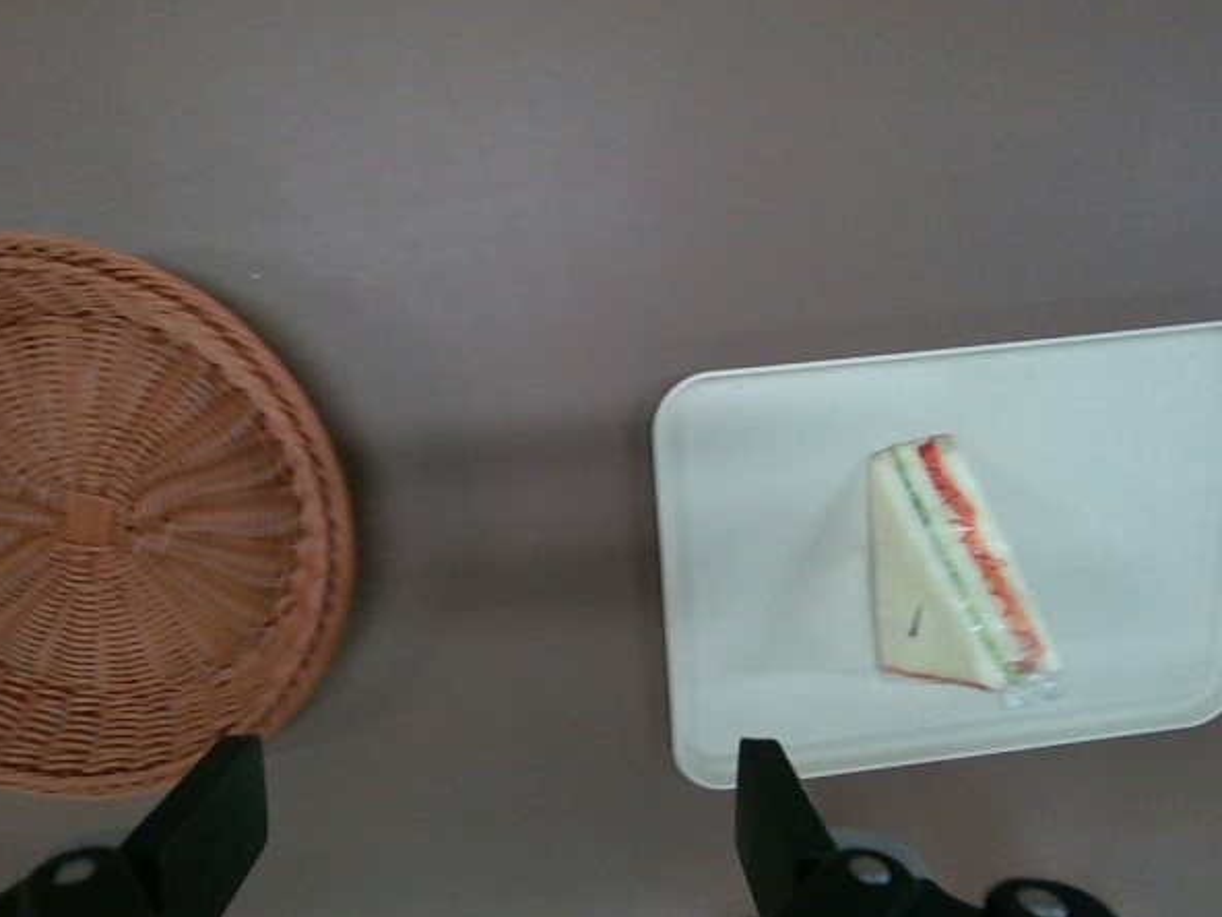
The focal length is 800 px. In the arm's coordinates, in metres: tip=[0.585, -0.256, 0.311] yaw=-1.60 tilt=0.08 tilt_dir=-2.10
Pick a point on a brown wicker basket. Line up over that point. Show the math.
Brown wicker basket: pixel (89, 511)
Where the gripper would land: (505, 474)
Offset right in the image ≈ -0.228 m
Offset up in the image ≈ -0.012 m
Image right, in the arm's axes = (cos(yaw), sin(yaw)) = (cos(-1.60), sin(-1.60)) = (-0.029, -1.000)
Image up, in the arm's axes = (-sin(yaw), cos(yaw)) = (1.000, -0.029)
Move = offset right * image right + offset up * image up = -0.228 * (-0.029, -1.000) + (-0.012) * (1.000, -0.029) = (-0.005, 0.228) m
New position = tip + move = (0.585, -0.256) + (-0.005, 0.228) = (0.580, -0.028) m
Length of the move = sqrt((-0.005)^2 + 0.228^2) = 0.228 m
Lined up before moving (within 0.02 m)? 0.228 >= 0.02, so no
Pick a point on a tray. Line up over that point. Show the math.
Tray: pixel (768, 521)
Where the gripper would land: (505, 474)
Offset right in the image ≈ 0.156 m
Offset up in the image ≈ -0.032 m
Image right, in the arm's axes = (cos(yaw), sin(yaw)) = (cos(-1.60), sin(-1.60)) = (-0.029, -1.000)
Image up, in the arm's axes = (-sin(yaw), cos(yaw)) = (1.000, -0.029)
Move = offset right * image right + offset up * image up = 0.156 * (-0.029, -1.000) + (-0.032) * (1.000, -0.029) = (-0.037, -0.155) m
New position = tip + move = (0.585, -0.256) + (-0.037, -0.155) = (0.548, -0.411) m
Length of the move = sqrt((-0.037)^2 + (-0.155)^2) = 0.159 m
Lined up before moving (within 0.02 m)? 0.159 >= 0.02, so no
